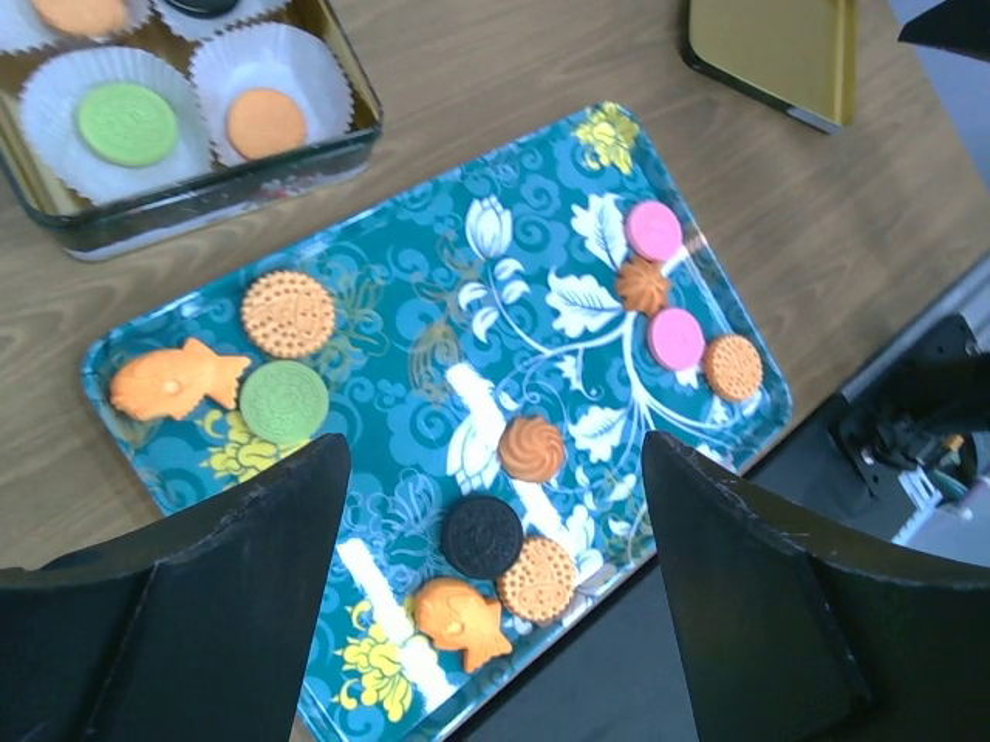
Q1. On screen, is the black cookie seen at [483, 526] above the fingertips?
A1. no

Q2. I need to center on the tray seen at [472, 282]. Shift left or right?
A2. left

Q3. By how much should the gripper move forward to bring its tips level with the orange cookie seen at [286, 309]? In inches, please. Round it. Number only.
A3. 6

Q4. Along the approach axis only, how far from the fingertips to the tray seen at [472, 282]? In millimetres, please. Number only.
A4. 202

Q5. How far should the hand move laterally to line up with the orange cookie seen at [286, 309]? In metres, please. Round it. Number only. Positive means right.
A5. -0.11

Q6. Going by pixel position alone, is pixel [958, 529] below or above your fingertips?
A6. below

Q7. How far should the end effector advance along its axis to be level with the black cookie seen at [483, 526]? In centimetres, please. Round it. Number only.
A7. 7

